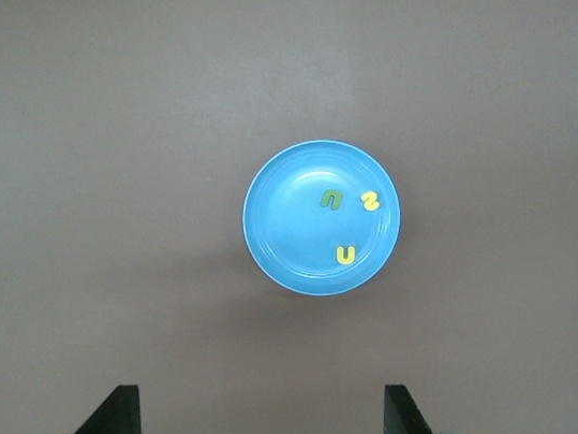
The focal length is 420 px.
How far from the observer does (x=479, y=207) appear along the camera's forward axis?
0.55 meters

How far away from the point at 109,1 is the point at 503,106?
0.50 meters

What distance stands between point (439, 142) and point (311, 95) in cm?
17.4

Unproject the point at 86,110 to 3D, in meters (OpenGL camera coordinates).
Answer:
(-0.253, 0.133, -0.524)

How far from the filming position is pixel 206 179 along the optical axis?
1.764ft

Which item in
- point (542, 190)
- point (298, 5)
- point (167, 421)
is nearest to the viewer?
point (298, 5)

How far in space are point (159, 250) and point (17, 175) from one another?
0.665 ft

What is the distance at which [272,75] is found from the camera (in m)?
0.52

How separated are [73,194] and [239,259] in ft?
0.76

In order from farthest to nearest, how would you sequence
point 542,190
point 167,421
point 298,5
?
point 167,421, point 542,190, point 298,5

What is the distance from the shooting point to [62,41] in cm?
51.3

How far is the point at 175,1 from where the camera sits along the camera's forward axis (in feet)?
1.67

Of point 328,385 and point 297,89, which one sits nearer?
point 297,89

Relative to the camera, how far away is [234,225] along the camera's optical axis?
54.6 cm

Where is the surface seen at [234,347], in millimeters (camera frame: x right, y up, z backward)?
(-76, -181, -569)

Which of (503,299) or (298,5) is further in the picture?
(503,299)

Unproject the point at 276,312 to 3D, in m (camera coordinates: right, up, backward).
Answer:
(-0.018, -0.130, -0.563)

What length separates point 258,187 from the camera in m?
0.52

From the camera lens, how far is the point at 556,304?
0.57 m

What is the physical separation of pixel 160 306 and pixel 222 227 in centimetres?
14.0

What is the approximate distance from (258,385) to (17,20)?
0.56 metres

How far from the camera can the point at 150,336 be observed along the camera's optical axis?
1.855ft

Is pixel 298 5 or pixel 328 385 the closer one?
pixel 298 5
